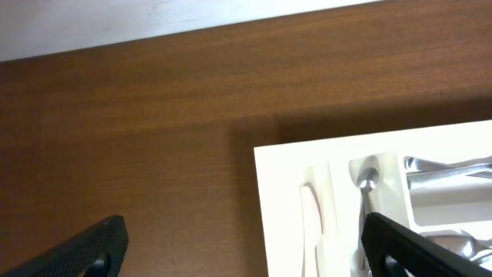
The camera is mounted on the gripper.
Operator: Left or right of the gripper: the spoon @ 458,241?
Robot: right
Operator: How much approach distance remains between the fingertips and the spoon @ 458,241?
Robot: about 158 mm
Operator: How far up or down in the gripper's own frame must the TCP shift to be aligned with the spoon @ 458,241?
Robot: 187 mm down
